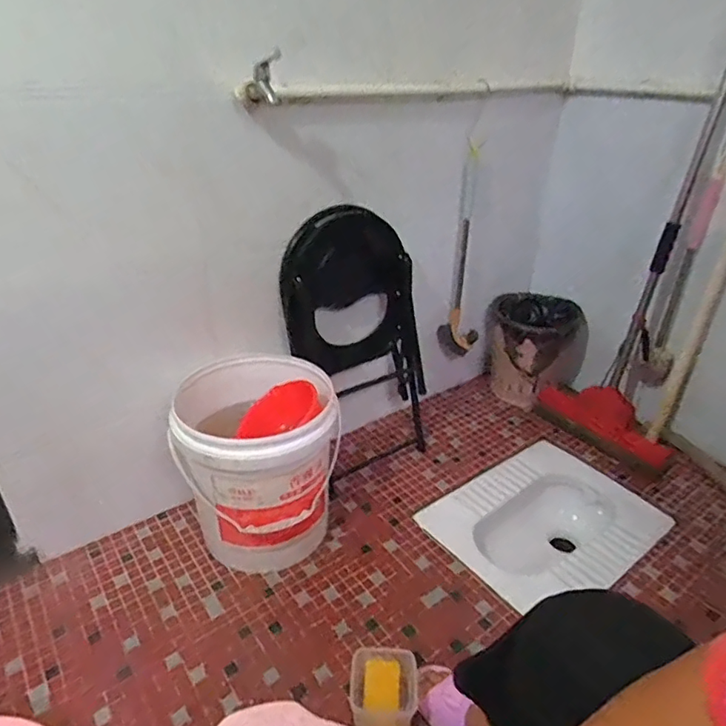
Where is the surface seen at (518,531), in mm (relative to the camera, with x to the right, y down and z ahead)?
(401, 433, 1401)

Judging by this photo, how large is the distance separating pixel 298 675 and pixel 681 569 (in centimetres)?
80.4

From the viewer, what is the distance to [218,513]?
40.61 inches

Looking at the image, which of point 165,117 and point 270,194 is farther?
point 270,194

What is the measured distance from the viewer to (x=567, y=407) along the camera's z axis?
146.8 centimetres

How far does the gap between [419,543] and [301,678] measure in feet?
1.228

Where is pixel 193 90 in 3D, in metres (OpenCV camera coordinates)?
(-0.287, -0.463, 0.925)

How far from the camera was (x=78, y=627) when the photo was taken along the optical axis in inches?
39.31

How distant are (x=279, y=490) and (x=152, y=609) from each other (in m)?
0.336

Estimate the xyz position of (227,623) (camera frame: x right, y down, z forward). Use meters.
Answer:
(-0.253, 0.484, 1.013)

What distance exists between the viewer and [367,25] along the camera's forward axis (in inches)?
41.60

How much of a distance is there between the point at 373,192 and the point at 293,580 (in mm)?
893

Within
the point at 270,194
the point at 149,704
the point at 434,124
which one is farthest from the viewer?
the point at 434,124

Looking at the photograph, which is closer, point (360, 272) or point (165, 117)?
point (165, 117)

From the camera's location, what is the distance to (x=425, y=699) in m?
0.865

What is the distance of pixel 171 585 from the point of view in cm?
107.9

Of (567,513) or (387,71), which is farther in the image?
(567,513)

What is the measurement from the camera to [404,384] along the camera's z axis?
1.393 m

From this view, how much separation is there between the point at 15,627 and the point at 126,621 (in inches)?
7.97

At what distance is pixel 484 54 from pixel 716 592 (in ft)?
4.402

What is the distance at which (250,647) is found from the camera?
3.184ft

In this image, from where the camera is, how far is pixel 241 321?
116.3cm

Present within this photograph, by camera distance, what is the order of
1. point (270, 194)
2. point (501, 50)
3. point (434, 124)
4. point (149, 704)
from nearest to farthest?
point (149, 704) < point (270, 194) < point (434, 124) < point (501, 50)
